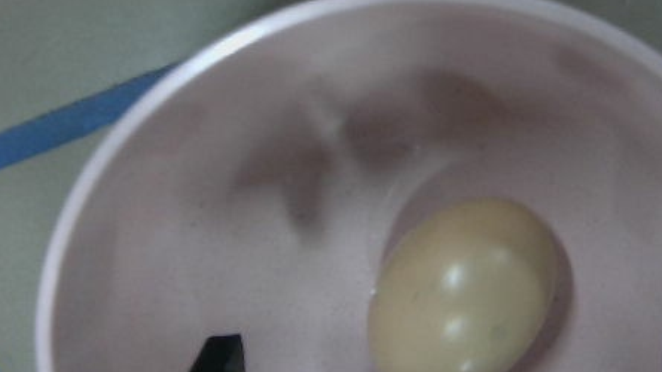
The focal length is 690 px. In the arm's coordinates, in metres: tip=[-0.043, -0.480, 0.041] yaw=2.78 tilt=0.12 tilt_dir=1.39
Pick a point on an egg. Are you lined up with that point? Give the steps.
Egg: at (463, 290)
Spot straight below the gripper: (445, 324)
Error right in the image ≈ 0.004 m
Error up in the image ≈ 0.008 m
Image right, in the arm's axes = (cos(yaw), sin(yaw)) = (cos(2.78), sin(2.78)) = (-0.935, 0.354)
Image up, in the arm's axes = (-sin(yaw), cos(yaw)) = (-0.354, -0.935)
Move = error right × image right + error up × image up = 0.004 × (-0.935, 0.354) + 0.008 × (-0.354, -0.935) = (-0.007, -0.006) m
Goal = tip + move = (-0.043, -0.480) + (-0.007, -0.006) = (-0.050, -0.486) m
Length of the move = √((-0.007)² + (-0.006)²) = 0.009 m
Lined up (within 0.02 m)? 0.009 < 0.02, so yes
